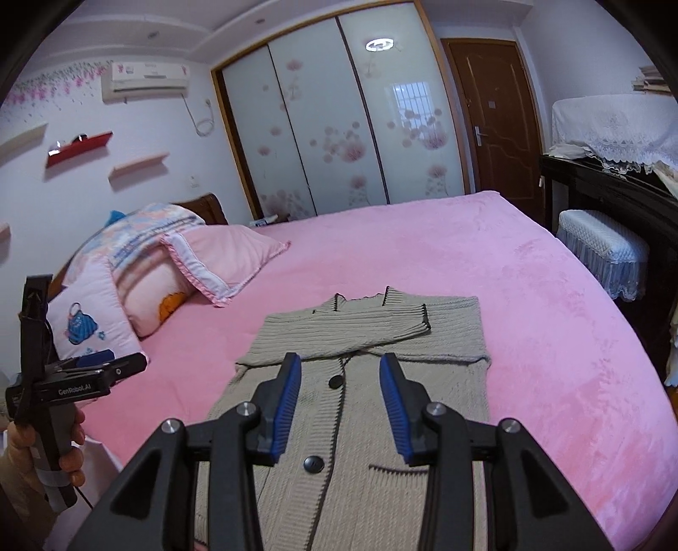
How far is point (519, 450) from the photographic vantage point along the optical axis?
4.9cm

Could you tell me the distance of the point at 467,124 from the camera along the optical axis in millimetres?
1881

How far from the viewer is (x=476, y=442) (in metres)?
0.059

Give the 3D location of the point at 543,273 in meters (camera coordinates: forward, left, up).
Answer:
(0.508, -0.525, 0.044)

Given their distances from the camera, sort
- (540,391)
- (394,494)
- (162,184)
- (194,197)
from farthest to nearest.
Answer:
(194,197), (162,184), (540,391), (394,494)

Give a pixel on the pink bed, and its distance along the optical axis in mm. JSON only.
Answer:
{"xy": [487, 254], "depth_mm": 668}

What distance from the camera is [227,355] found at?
0.581 metres

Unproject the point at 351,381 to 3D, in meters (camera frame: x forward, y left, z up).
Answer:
(0.421, -0.024, -0.155)

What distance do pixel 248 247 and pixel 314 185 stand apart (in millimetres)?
1341

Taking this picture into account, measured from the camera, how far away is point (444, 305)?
0.520 metres

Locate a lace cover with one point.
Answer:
(615,127)

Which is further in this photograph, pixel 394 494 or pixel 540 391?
pixel 540 391

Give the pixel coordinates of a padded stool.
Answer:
(602,250)

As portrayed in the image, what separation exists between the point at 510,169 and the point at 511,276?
2335mm

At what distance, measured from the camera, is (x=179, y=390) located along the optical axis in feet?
1.622

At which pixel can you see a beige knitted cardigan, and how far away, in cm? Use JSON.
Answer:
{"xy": [445, 382], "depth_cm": 36.7}

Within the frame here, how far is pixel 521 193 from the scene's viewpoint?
82.63 inches

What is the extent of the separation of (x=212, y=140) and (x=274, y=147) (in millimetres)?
596

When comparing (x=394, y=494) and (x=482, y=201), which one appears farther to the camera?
(x=482, y=201)

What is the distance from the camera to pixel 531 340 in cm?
36.6

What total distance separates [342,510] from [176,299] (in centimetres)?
98.3
